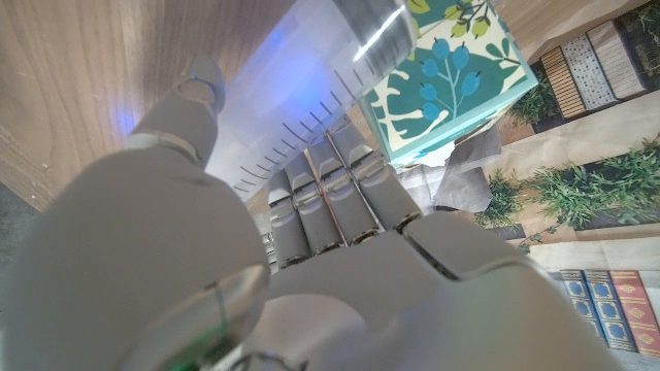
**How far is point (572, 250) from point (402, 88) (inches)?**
20.6

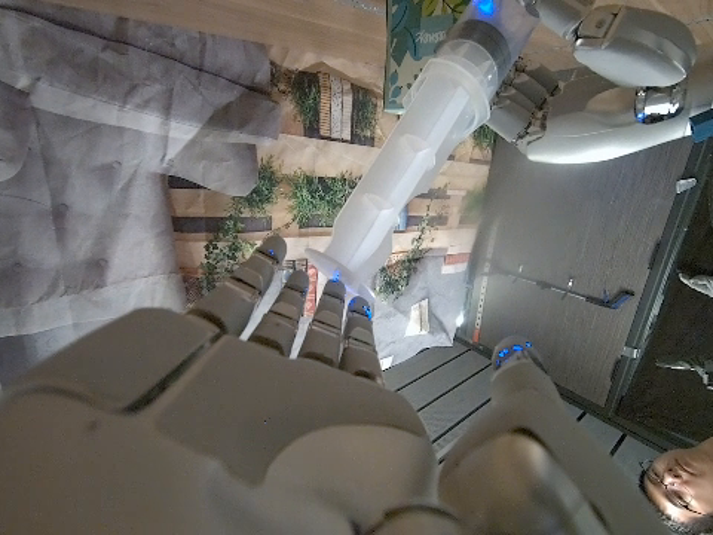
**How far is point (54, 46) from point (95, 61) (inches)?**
1.9

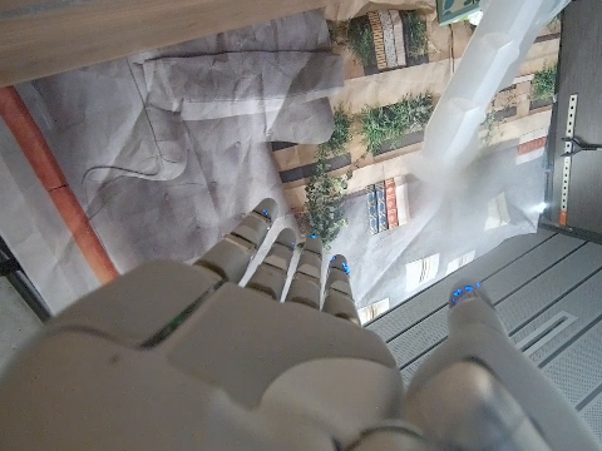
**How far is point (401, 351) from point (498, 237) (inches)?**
37.1

